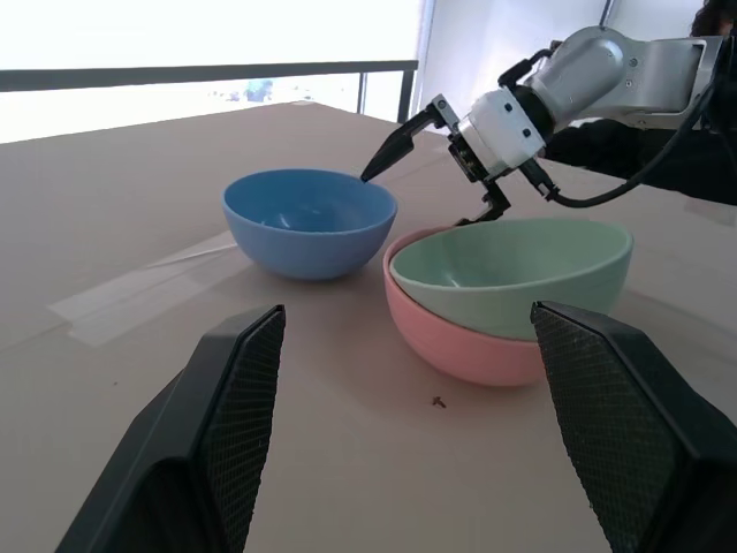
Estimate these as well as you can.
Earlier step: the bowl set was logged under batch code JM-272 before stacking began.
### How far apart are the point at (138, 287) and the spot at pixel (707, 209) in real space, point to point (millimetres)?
The distance separating the point at (138, 287) and the spot at pixel (707, 209) is roughly 707 mm.

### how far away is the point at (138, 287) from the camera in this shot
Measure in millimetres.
The distance between the lens and the point at (138, 287) is 346 mm.

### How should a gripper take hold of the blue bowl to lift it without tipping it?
Grip the rim and keep it level

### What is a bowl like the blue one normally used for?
It is normally used to hold or serve food.

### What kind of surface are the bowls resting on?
A plain, light brownish tabletop

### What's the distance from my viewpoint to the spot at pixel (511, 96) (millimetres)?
The camera depth at the spot at pixel (511, 96) is 325 mm.

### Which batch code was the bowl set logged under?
JM-272

